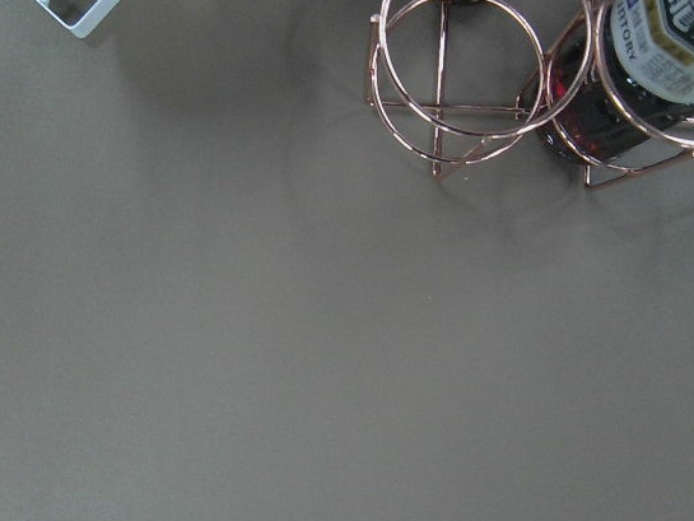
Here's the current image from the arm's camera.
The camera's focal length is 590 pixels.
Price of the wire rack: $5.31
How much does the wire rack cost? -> The wire rack costs $5.31.
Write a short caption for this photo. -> A coppery wire rack holding a dark bottle on a plain grey surface.
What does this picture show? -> It shows a mostly bare grey surface seen from above, with a shiny wire rack and a labelled dark bottle at the top right.
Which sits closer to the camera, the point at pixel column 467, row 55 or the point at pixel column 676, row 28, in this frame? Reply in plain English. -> The point at pixel column 676, row 28 is nearer.
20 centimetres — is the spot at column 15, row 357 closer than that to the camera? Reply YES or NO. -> NO
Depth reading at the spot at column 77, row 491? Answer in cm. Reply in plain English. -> Somewhere near 34.9 centimetres.
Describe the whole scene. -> A plain grey surface fills most of the view. At the top right is a copper-coloured wire rack made of rings, with a dark bottle lying in it, and the corner of a white-edged object pokes in at the top left.
